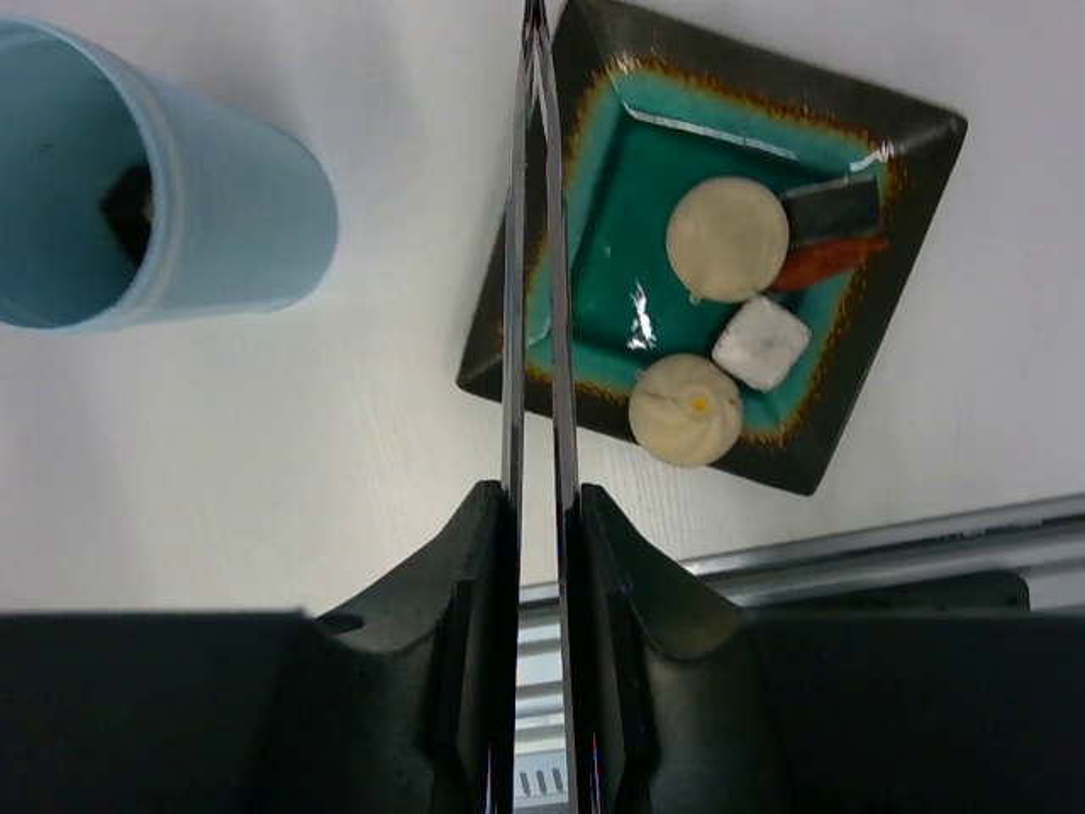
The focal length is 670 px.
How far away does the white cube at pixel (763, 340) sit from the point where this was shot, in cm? 33.6
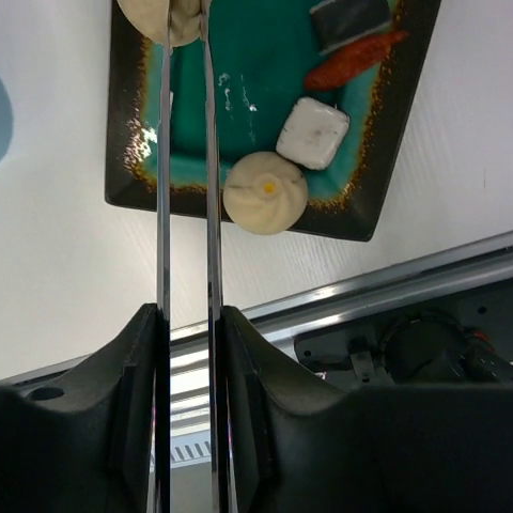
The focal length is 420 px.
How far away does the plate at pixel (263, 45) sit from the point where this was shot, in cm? 28.6
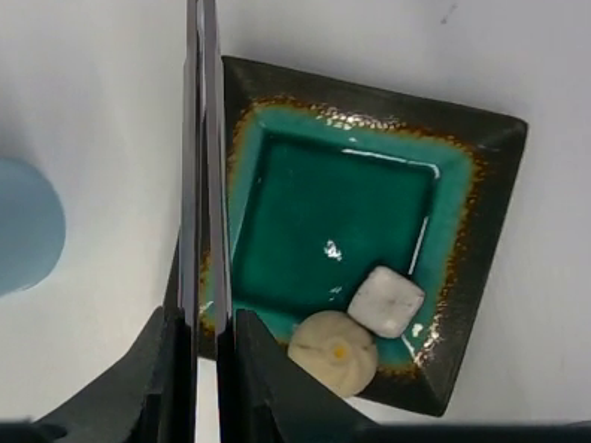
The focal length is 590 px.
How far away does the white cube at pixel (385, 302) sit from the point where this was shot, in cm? 38.3
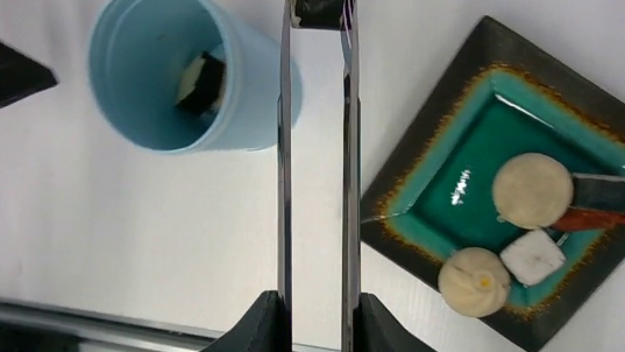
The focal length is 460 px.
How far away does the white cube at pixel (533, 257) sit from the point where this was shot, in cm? 37.3
